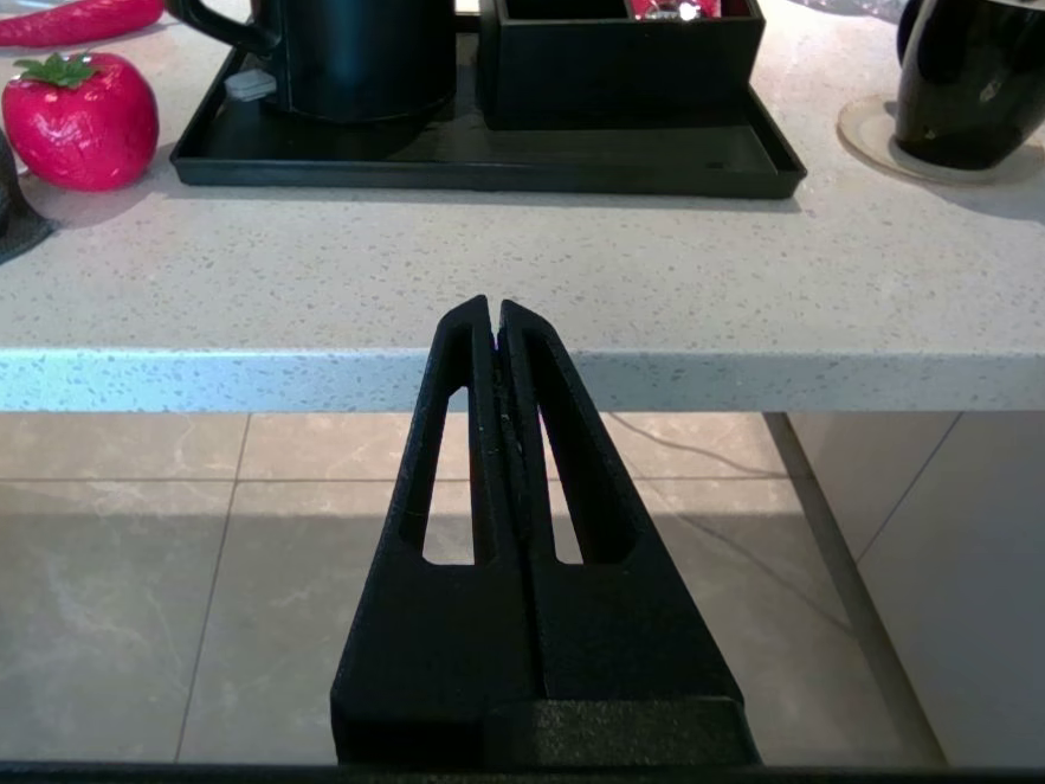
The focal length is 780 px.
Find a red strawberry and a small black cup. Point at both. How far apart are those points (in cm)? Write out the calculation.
Red strawberry: pixel (77, 104), depth ~ 39.4 cm
Small black cup: pixel (998, 53), depth ~ 41.4 cm
Gap across the image ~ 48.9 cm
Depth gap = 41.4 - 39.4 = 2.0 cm
Straight-line distance = sqrt(gap across the image**2 + depth gap**2) = sqrt(48.9**2 + 2.0**2) = 48.9 cm
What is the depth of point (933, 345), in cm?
35.2
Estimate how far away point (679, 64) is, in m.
0.492
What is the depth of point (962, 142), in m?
0.454
